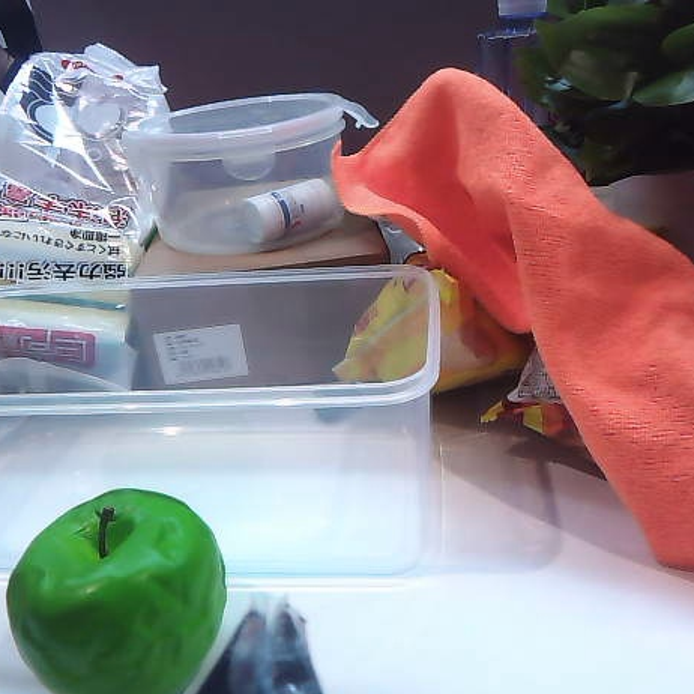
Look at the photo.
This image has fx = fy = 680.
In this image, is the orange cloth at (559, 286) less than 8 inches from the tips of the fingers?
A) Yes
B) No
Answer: B
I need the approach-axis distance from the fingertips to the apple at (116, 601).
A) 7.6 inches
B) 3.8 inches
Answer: B
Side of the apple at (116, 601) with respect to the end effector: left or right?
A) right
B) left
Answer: B
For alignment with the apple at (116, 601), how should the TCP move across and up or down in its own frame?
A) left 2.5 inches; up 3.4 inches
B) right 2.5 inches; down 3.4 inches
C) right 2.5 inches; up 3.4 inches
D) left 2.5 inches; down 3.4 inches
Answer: D
